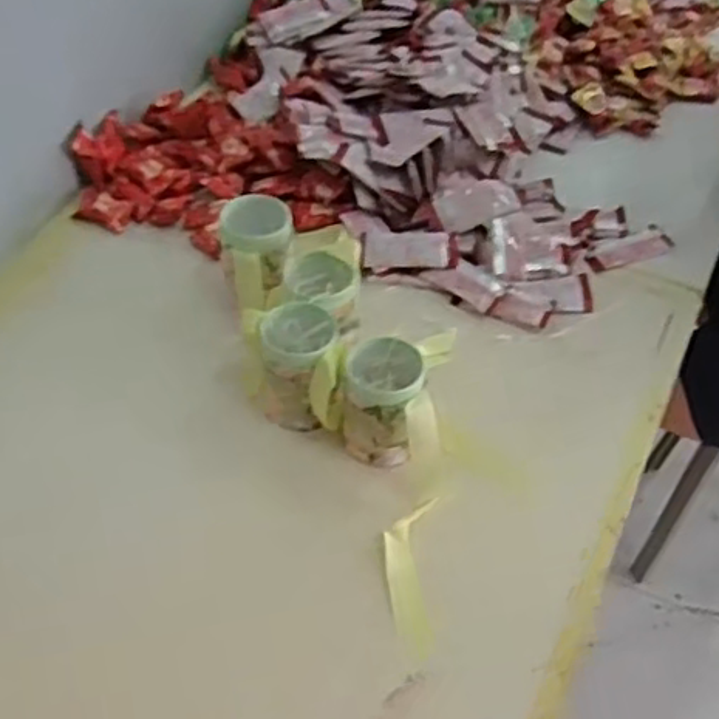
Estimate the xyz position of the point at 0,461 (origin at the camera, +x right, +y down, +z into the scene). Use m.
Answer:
(-0.327, 0.095, 0.816)

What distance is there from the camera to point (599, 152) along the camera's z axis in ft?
3.735

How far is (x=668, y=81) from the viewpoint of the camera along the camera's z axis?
48.51 inches

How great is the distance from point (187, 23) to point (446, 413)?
64.6 cm

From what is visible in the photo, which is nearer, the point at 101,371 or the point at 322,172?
the point at 101,371

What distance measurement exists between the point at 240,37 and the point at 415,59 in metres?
0.253

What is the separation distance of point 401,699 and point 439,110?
2.228 feet

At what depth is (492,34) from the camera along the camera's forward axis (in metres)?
1.212

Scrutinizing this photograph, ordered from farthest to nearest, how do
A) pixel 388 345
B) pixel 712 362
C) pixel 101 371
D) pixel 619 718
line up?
pixel 619 718, pixel 712 362, pixel 101 371, pixel 388 345

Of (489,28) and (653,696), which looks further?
(653,696)

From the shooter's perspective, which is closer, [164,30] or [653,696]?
[164,30]

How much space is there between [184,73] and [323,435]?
0.598 m

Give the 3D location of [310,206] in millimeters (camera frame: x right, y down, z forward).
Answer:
(-53, -164, 1016)

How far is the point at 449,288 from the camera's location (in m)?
0.943

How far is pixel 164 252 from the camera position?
0.986 m

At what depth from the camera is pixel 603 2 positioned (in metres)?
1.297

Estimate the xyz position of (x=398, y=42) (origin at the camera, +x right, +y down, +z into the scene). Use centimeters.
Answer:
(5.0, -38.8, 117.8)

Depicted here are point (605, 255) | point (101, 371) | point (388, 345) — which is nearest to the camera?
point (388, 345)

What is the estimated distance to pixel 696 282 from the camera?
97.2cm

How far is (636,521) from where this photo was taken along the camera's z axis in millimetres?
1574

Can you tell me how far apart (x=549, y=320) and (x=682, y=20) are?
2.306 feet

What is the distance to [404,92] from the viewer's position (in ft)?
3.479

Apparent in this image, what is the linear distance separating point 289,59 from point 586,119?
381mm
